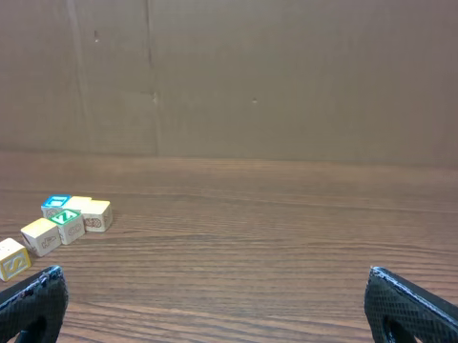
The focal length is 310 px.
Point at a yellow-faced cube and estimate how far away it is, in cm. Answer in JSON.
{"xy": [96, 212], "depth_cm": 40.4}
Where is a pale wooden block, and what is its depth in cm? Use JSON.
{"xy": [67, 219], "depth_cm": 39.0}
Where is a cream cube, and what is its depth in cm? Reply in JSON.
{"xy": [8, 257], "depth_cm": 32.9}
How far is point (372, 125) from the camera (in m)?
0.578
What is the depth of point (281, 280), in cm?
33.6
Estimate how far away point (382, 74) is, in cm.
53.7
